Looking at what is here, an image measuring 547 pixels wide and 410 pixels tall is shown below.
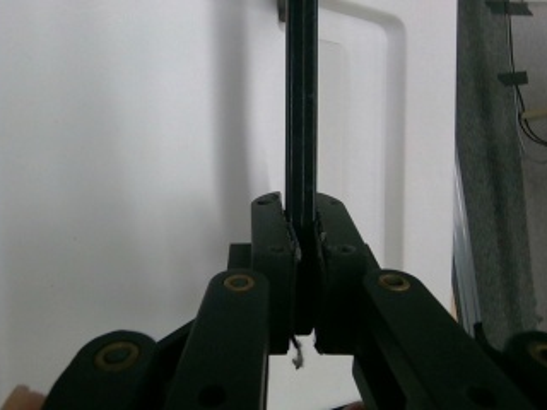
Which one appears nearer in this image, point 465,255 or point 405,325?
point 405,325

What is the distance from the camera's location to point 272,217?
0.096 metres

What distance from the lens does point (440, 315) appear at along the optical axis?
6.4cm

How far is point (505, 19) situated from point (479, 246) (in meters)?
0.791

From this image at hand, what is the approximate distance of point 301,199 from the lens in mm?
95

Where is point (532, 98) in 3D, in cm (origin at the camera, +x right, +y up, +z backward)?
(93.0, 38.4, -134.7)

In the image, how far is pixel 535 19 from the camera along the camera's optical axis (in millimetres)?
1346

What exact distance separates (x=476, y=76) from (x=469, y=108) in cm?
11.6

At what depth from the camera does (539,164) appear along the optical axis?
4.472 feet

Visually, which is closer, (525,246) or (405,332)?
(405,332)

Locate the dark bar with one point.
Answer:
(299, 111)

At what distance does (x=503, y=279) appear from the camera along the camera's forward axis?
130.8 centimetres

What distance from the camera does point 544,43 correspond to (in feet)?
4.476

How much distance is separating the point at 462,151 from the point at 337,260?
1.323m

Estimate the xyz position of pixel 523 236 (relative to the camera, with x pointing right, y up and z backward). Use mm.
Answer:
(894, -113, -1341)

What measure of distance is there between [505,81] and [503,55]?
0.289 feet

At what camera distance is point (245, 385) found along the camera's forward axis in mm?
49

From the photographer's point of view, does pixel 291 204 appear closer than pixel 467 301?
Yes
